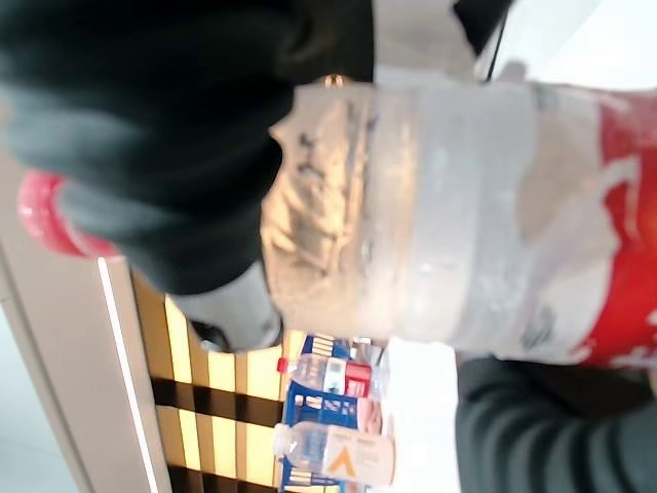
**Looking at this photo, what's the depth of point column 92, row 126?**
0.084 m.

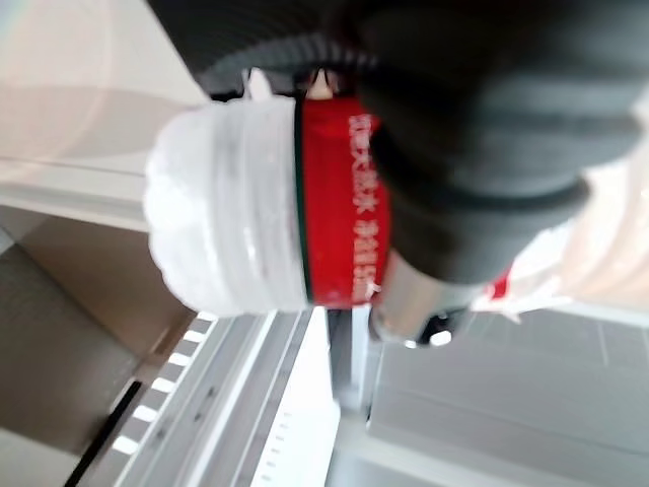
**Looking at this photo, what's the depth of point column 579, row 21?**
0.037 m.

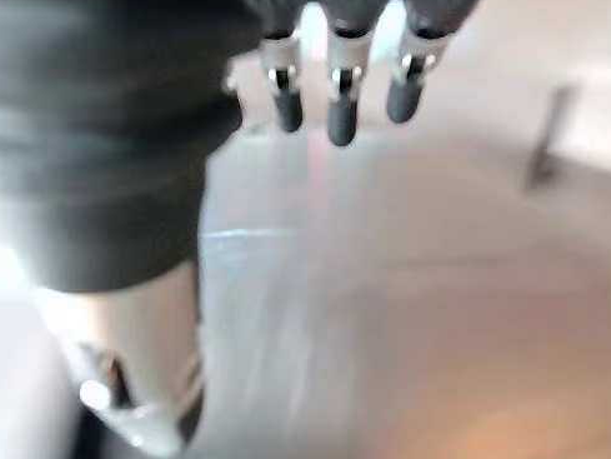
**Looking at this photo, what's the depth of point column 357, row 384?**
0.186 m.

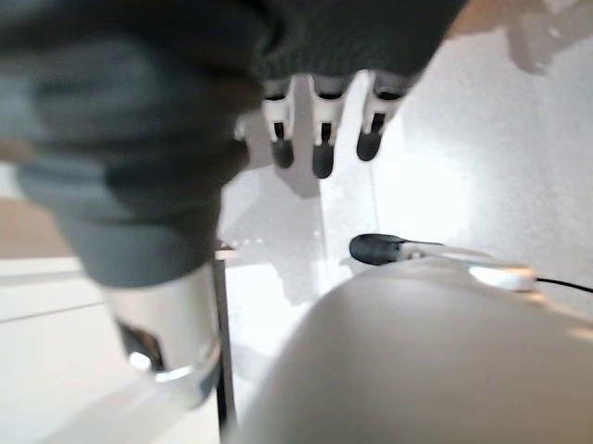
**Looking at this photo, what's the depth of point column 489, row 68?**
0.621 m.

